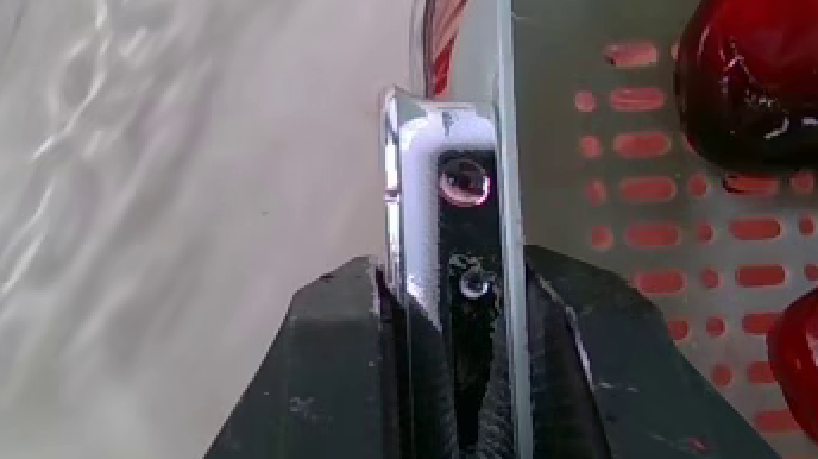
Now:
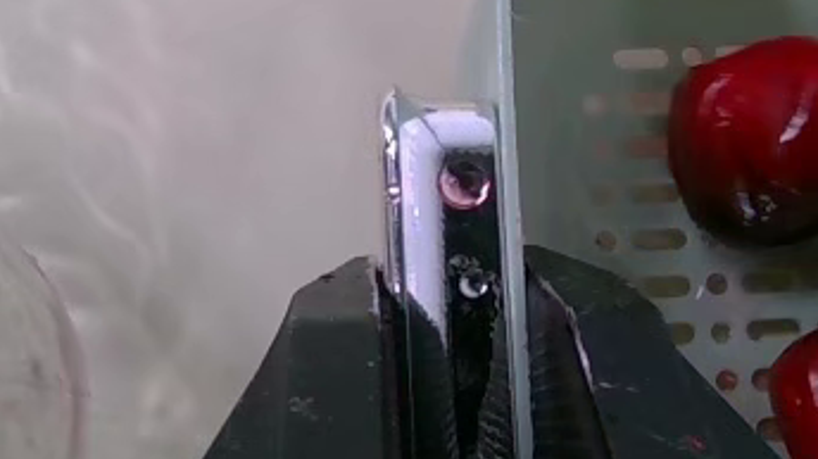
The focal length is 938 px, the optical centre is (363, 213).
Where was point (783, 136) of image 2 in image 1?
moved
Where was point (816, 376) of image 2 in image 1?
moved
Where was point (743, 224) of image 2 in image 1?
moved
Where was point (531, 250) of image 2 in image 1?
on the gripper
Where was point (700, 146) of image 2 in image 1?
moved
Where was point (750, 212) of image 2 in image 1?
moved
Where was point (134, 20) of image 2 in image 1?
out of view
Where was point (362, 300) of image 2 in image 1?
on the gripper
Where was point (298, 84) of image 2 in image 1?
out of view
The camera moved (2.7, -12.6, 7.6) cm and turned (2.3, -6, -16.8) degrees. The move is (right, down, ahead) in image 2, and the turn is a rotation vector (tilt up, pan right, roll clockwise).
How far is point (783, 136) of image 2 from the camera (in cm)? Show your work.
Match in image 1: it moved, so can't triangulate
Depth by eye ≈ 12.3 cm
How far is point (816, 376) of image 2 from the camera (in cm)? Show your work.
Match in image 1: it moved, so can't triangulate
Depth by eye ≈ 12.6 cm
